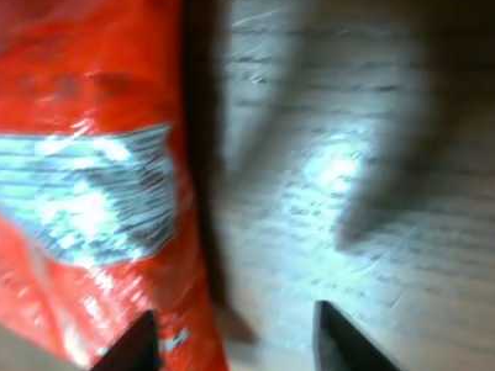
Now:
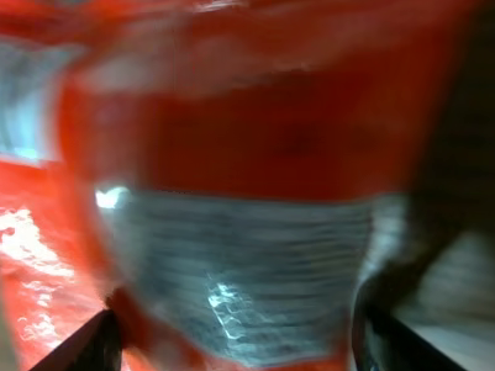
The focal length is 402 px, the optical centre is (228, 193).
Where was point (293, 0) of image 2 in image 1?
out of view
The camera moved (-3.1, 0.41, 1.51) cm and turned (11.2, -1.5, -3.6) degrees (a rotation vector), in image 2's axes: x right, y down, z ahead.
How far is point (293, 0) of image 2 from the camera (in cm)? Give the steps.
Match in image 1: out of view, so can't triangulate
Estimated depth ≈ 6.5 cm
